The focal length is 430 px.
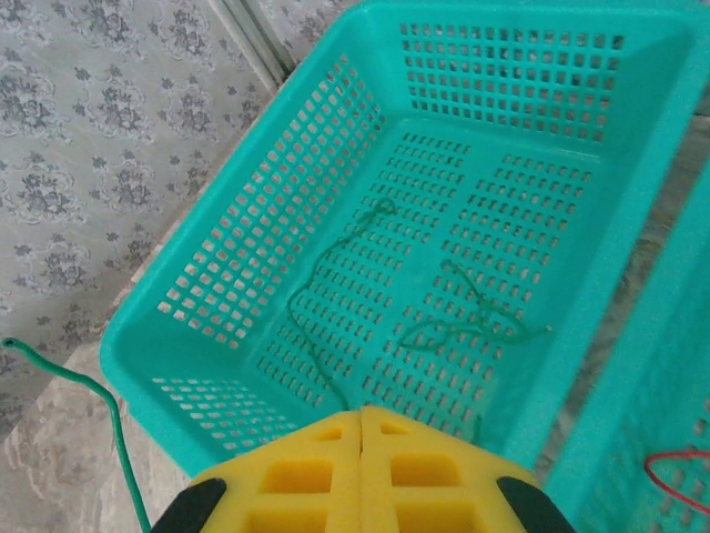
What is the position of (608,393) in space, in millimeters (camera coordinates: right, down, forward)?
(97, 49, 166)

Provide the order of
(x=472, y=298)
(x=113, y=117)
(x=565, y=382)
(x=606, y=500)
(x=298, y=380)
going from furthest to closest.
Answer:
1. (x=113, y=117)
2. (x=298, y=380)
3. (x=472, y=298)
4. (x=606, y=500)
5. (x=565, y=382)

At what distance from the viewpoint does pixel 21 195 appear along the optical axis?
16.38 inches

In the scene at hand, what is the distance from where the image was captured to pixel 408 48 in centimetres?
35.9

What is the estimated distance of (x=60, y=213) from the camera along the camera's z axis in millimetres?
448

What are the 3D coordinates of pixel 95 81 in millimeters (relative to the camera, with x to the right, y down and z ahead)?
(-261, -186, 429)

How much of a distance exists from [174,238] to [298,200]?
10.6cm

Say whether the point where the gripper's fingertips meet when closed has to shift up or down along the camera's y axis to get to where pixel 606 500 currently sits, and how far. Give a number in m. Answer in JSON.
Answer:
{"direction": "down", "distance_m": 0.078}

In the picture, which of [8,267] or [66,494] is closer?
[66,494]

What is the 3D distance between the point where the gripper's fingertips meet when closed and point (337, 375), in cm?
23.5

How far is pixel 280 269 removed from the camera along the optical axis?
1.213 feet

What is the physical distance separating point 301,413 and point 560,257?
0.216 m

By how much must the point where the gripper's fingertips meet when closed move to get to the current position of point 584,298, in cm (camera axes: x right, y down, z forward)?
(9.7, -2.2, 9.2)

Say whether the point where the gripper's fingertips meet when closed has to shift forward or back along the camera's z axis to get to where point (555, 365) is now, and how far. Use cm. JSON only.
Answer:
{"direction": "forward", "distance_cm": 8.4}

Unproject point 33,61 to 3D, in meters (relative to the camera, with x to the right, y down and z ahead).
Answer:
(-0.291, -0.185, 0.386)

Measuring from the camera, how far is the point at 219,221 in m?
0.317

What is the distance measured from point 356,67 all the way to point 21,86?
0.302 metres

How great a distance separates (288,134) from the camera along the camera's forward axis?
1.118 feet

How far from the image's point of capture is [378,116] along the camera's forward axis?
1.320 ft

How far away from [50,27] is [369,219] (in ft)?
1.102

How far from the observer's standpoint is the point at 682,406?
0.777 ft

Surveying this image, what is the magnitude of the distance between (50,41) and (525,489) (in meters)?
0.506

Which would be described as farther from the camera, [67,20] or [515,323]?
[67,20]

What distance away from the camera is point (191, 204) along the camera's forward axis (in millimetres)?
496

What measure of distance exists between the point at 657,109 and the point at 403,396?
0.742 ft

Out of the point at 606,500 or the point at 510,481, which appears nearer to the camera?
the point at 510,481

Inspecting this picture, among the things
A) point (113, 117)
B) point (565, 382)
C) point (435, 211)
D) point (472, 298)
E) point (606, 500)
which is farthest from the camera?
point (113, 117)
